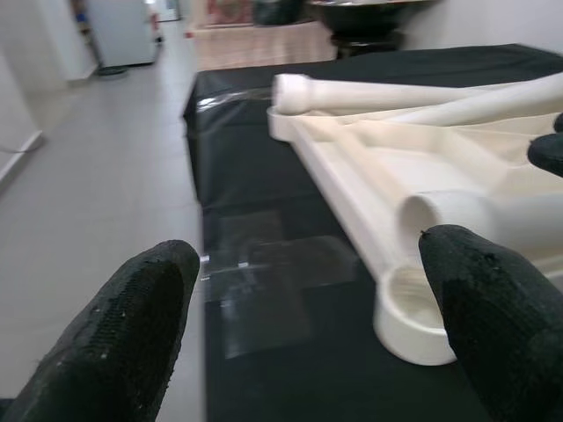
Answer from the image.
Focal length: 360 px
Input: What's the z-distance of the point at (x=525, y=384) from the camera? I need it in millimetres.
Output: Approx. 61 millimetres
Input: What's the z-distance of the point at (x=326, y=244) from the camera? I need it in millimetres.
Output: Approx. 297 millimetres
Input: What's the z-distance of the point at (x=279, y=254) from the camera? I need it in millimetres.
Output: Approx. 290 millimetres
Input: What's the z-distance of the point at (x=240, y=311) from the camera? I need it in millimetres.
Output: Approx. 245 millimetres
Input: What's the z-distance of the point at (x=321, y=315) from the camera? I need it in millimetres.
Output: Approx. 238 millimetres
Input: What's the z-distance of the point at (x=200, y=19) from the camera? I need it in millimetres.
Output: Approx. 1299 millimetres
